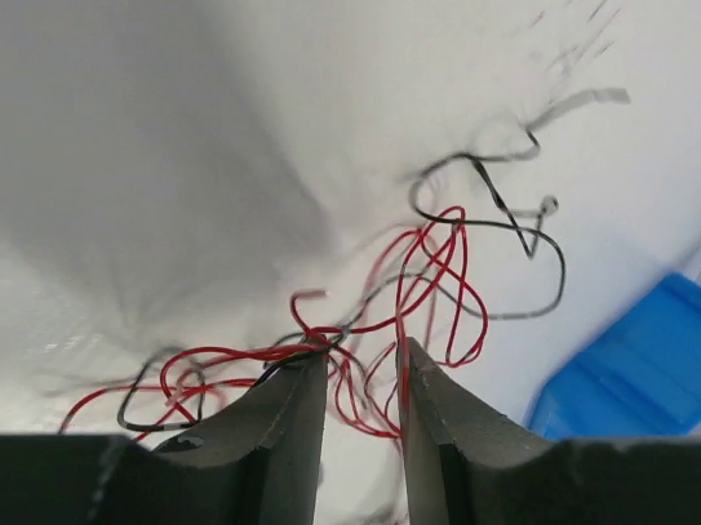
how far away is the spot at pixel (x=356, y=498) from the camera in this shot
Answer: I'd say 33.0 cm.
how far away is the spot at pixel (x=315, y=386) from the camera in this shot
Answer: I'd say 11.6 cm.
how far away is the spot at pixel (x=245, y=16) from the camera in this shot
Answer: I'd say 9.9 cm.
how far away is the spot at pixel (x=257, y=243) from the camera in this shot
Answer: I'd say 13.6 cm.
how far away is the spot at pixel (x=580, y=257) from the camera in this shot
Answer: I'd say 30.4 cm.
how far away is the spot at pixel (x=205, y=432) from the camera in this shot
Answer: I'd say 7.8 cm.
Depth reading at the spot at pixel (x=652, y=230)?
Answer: That's 36.7 cm.
